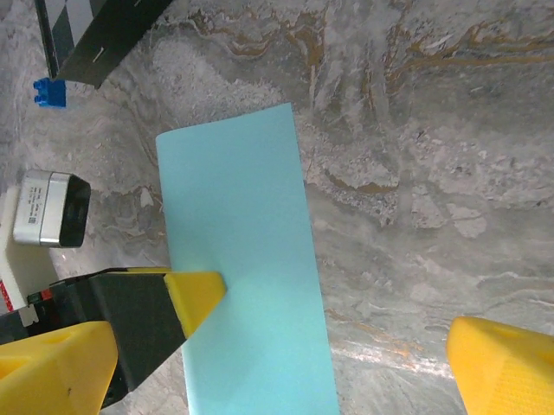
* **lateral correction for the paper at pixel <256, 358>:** left
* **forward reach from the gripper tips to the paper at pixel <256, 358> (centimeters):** 7.7
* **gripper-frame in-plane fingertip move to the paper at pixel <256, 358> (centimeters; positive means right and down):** (-1.4, 9.8)
